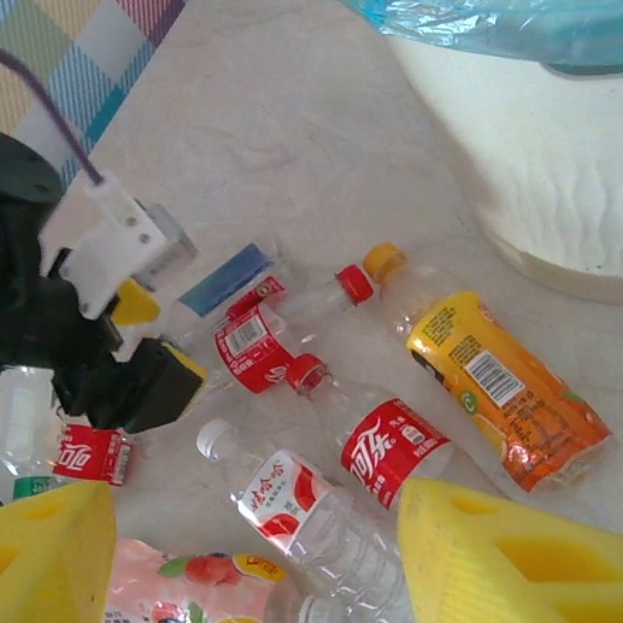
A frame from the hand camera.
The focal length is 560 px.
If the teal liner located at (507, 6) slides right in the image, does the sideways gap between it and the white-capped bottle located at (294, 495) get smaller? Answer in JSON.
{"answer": "no"}

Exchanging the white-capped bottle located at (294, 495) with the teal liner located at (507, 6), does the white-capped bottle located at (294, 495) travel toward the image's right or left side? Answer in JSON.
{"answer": "right"}

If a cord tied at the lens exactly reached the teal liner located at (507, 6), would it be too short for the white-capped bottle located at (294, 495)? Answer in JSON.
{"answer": "yes"}

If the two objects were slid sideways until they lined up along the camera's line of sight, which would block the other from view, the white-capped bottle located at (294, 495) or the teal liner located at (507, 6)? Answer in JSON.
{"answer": "the teal liner"}

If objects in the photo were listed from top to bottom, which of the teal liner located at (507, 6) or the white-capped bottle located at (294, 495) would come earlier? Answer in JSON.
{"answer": "the teal liner"}

